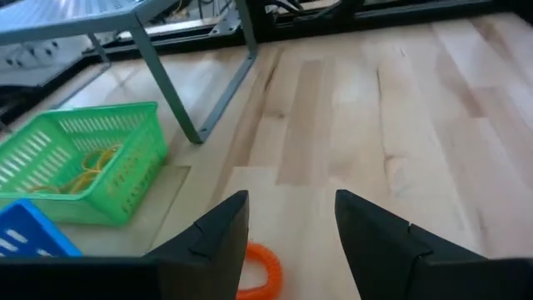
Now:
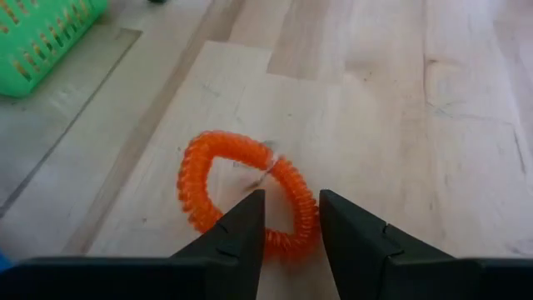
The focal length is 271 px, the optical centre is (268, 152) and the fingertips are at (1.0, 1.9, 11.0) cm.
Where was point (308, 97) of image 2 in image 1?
[306, 199]
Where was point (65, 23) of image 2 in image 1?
[146, 172]
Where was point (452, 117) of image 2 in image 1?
[408, 197]
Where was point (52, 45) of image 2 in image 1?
[138, 187]
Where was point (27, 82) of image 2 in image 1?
[125, 214]
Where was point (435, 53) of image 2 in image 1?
[391, 151]
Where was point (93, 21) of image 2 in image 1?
[160, 165]
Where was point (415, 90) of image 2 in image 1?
[380, 181]
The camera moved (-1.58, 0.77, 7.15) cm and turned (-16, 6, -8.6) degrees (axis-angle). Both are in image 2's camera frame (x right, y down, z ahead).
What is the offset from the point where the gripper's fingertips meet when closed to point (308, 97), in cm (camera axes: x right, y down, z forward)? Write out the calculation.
Same point in image 1: (306, 199)
Lens distortion: small
With the camera's turn undone = (306, 199) rotated by (16, -6, 8.6) degrees = (275, 126)
Disparity in x = 275 - 308 = -33 px
Pixels from centre = 275 - 268 = 7 px
Depth = (focal length · move right - pixels from centre · move ahead) / disparity = (271 · (-1.58) - 7 · 7.15) / (-33) = (-428.18 - 50.05) / (-33) = -478.23 / (-33) = 14.5 cm
Right of the camera = (x - centre x) · depth / focal length = (308 - 268) · 14.5 / 271 = 2.1 cm
Down from the camera = (y - centre y) · depth / focal length = (97 - 152) · 14.5 / 271 = -2.9 cm
Offset = (right, down, depth) - fingertips = (2.1, -2.9, 14.5) - (1.0, 1.9, 11.0) = (1.1, -4.8, 3.5) cm
Between the fingers? no
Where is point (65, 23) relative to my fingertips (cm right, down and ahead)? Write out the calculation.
Same point in image 1: (146, 172)
Lens distortion: small
With the camera's turn undone = (146, 172) rotated by (16, -6, 8.6) degrees = (110, 72)
Disparity in y = 72 - 23 = 49 px
Pixels from centre = 72 - 152 = -80 px
Depth = (focal length · move down - pixels from centre · move ahead) / disparity = (271 · 0.77 - (-80) · 7.15) / 49 = (208.67 - (-572)) / 49 = 780.67 / 49 = 15.9 cm
Right of the camera ≈ -12.1 cm
Down from the camera ≈ -7.7 cm
Offset = (right, down, depth) - fingertips = (-12.1, -7.7, 15.9) - (1.0, 1.9, 11.0) = (-13.1, -9.6, 4.9) cm
Between the fingers? no
